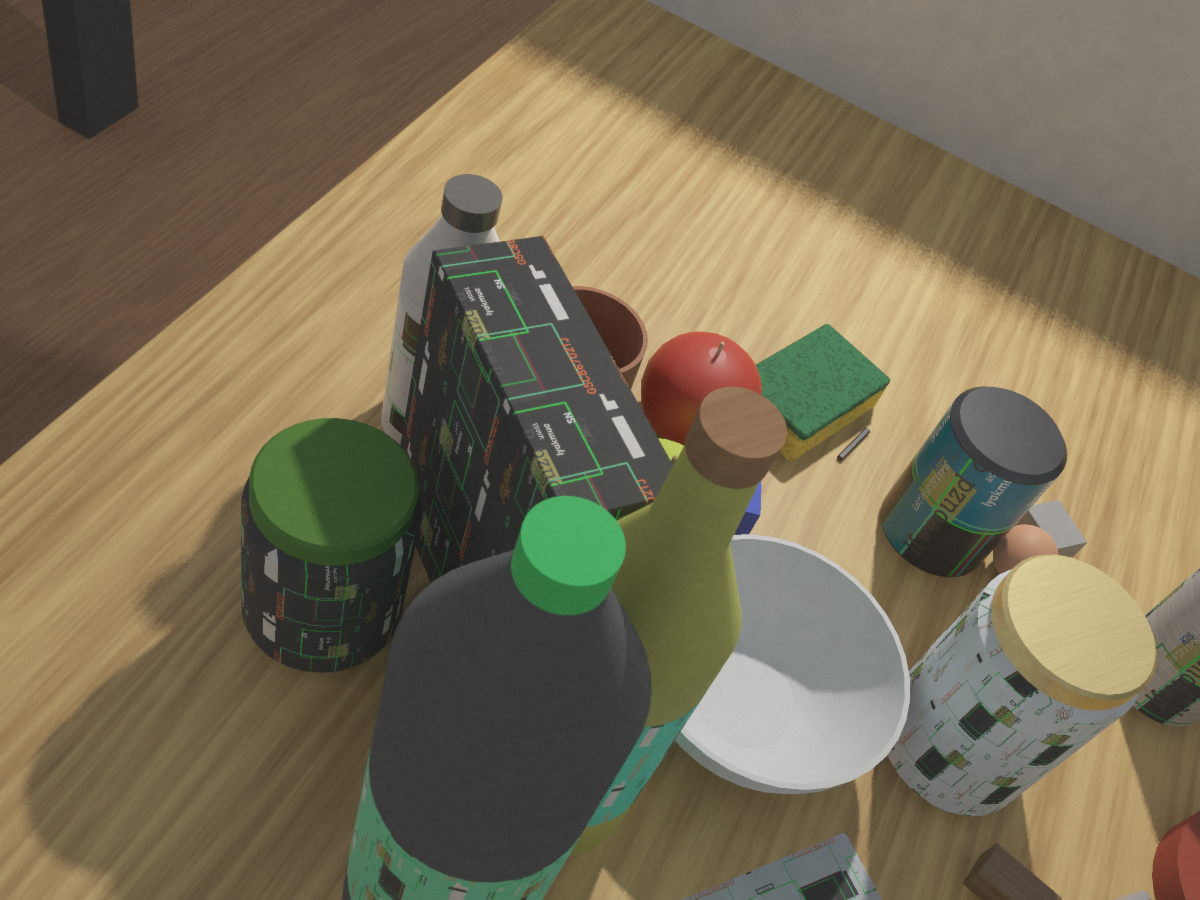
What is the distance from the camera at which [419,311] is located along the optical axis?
0.64 meters

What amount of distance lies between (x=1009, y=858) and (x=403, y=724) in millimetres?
402

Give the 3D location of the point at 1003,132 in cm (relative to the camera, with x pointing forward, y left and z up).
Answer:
(103.8, -35.3, 27.7)

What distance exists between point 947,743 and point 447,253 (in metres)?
0.36

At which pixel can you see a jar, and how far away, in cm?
(1021, 683), 56.7 cm

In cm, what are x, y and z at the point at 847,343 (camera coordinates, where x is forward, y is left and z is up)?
(83.6, -17.4, 7.5)

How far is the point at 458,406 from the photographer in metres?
0.57

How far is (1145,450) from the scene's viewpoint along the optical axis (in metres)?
0.89

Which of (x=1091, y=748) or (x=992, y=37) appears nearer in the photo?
(x=1091, y=748)

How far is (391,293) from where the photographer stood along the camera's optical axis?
80.5cm

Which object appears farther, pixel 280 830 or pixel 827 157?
pixel 827 157

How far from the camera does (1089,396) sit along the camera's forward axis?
0.91 meters

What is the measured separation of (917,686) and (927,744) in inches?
1.20

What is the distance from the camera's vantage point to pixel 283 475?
0.55m

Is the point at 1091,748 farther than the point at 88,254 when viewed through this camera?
No

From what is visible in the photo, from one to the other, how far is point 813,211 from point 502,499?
0.53 meters

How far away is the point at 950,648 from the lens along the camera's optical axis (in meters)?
0.61

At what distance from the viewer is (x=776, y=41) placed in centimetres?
107.9
